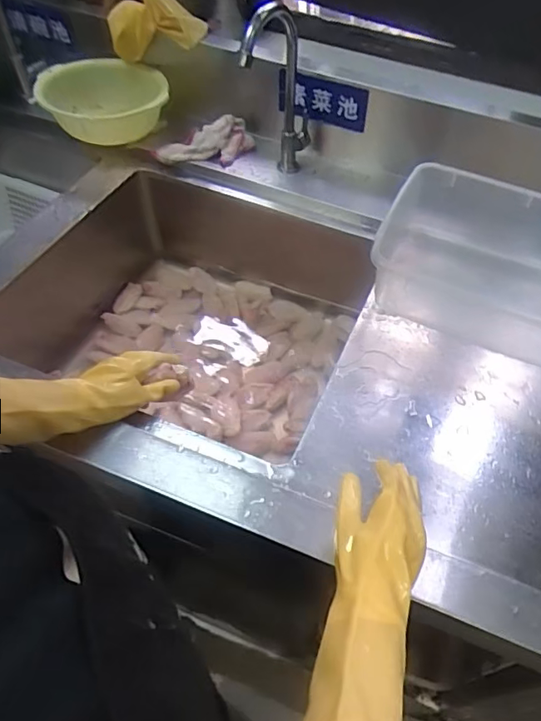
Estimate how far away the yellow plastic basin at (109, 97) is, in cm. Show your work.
Endpoints: (34, 97), (169, 97)
Physical size: about 25.8 cm
Size in the image = 169 - 34 = 135 px
Focal length: about 530 px
Depth = focal length * physical size / size in the image = 530 * 25.8 / 135 = 101.3 cm
